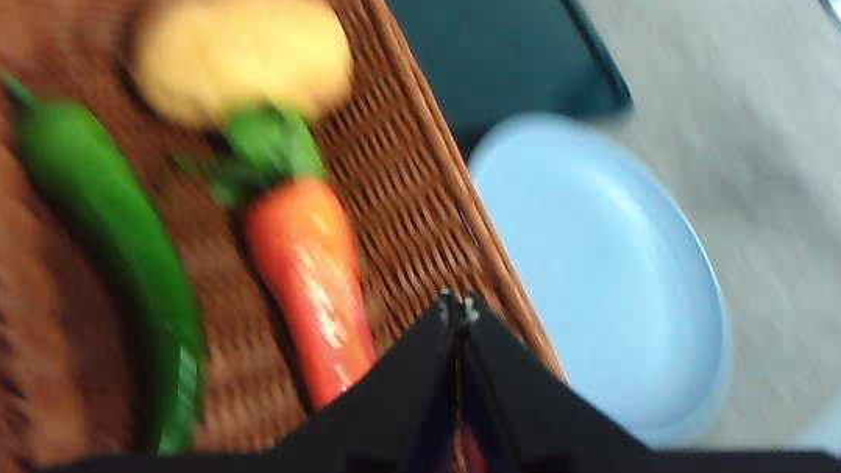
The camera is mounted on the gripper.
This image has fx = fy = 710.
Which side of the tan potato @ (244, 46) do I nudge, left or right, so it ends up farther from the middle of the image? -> right
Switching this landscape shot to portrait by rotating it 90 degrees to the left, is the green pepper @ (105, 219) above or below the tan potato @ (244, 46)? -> below
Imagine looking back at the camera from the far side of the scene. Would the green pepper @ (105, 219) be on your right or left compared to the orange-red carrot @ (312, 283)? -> right
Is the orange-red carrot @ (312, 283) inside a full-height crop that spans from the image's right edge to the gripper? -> no
